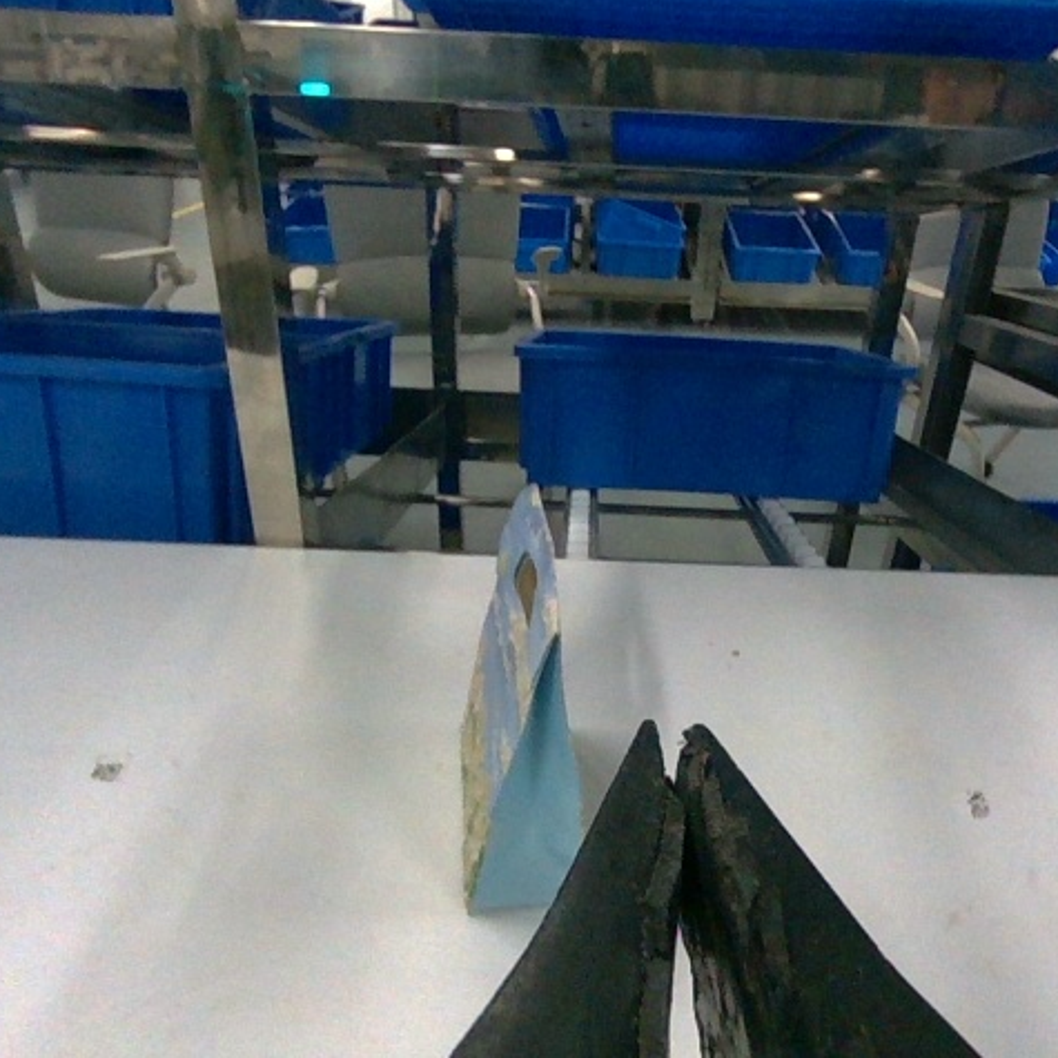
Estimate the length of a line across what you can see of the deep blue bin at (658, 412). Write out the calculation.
True size ≈ 43.7 cm
Edges: (521, 406), (893, 424)
Size in the image = √((893 - 521)² + (424 - 406)²) = 372 px
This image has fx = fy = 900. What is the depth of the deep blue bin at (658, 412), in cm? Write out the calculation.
Depth = focal length · true size / size in the image = 900 · 43.7 / 372 = 105.7 cm
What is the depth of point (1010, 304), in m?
1.165
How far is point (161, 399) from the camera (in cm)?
70.0
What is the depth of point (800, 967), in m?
0.066
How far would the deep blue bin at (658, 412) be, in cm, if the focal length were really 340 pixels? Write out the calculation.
Depth = focal length · true size / size in the image = 340 · 43.7 / 372 = 39.9 cm
